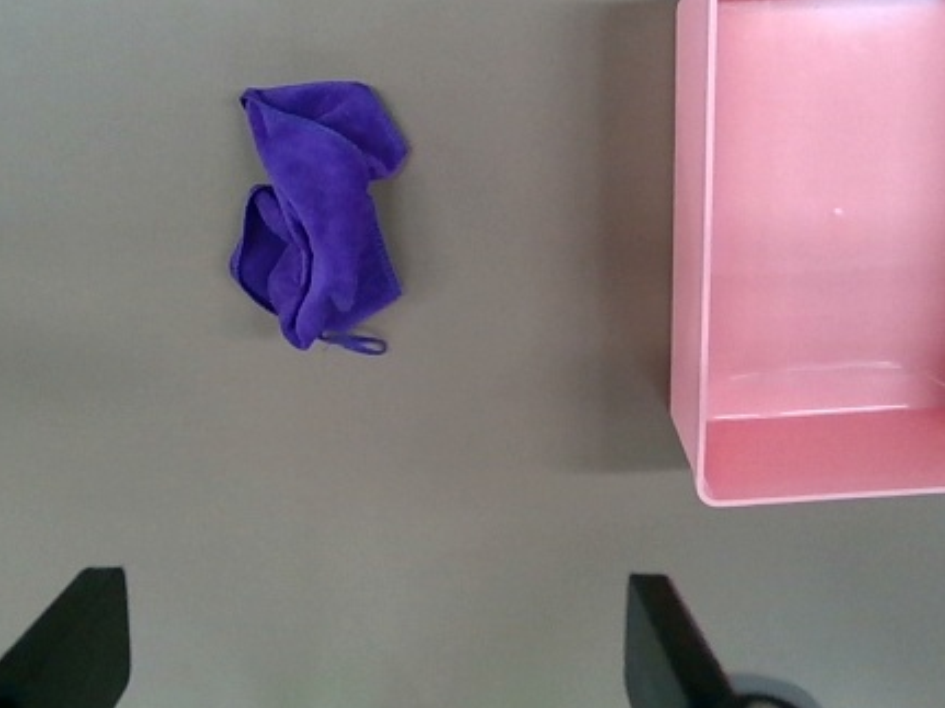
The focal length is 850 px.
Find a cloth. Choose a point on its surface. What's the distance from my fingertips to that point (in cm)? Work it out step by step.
Where the fingertips would meet: at (386, 590), depth ≈ 16.4 cm
Cloth: at (314, 242), depth ≈ 50.9 cm
Ahead = object depth - fingertip depth = 50.9 - 16.4 = 34.5 cm
Right of the fingertips ≈ -6.5 cm
Down from the fingertips ≈ -8.3 cm
Distance = √(ahead² + right² + down²) = √(34.5² + (-6.5)² + (-8.3)²) = 36.1 cm
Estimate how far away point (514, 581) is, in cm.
66.0
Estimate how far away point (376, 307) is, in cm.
58.4
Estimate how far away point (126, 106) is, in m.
0.556
